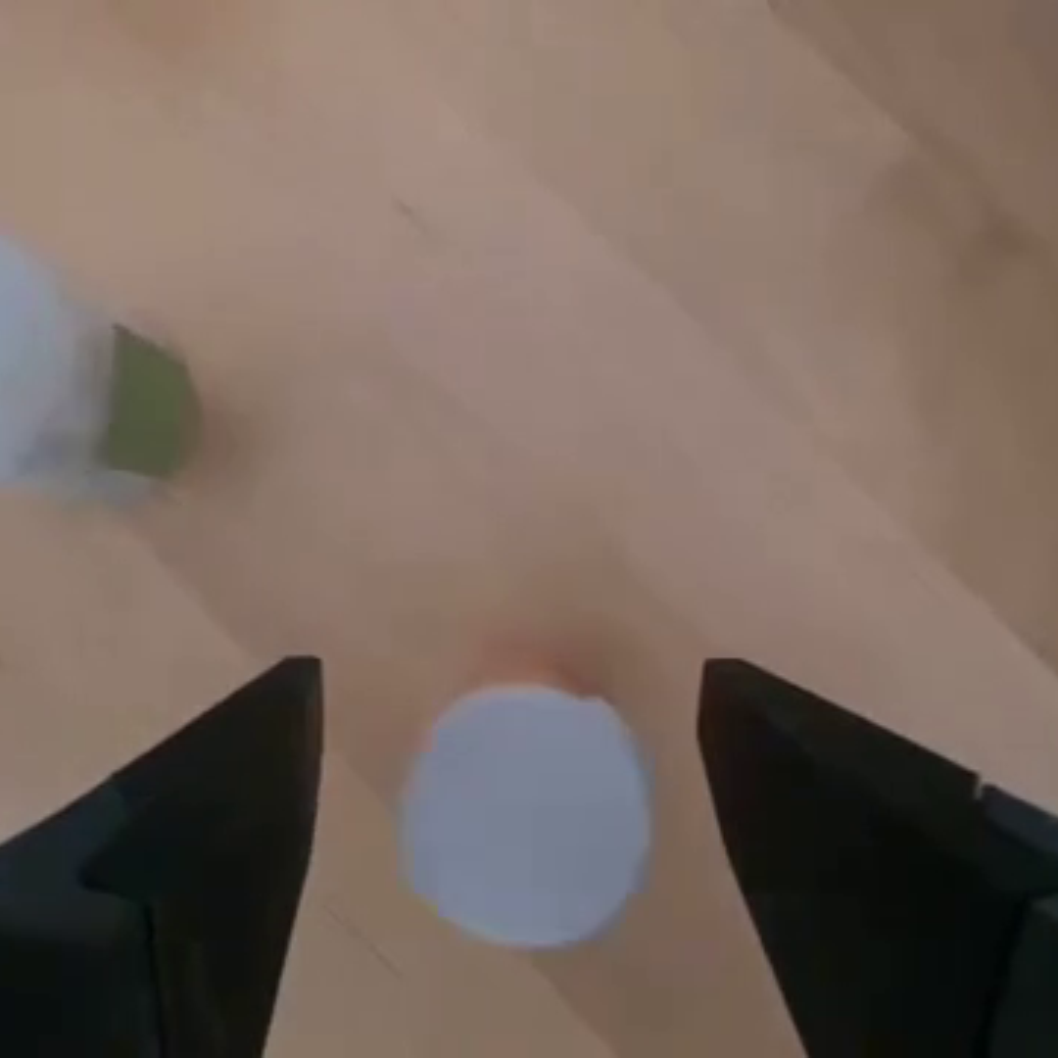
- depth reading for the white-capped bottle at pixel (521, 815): 0.10 m
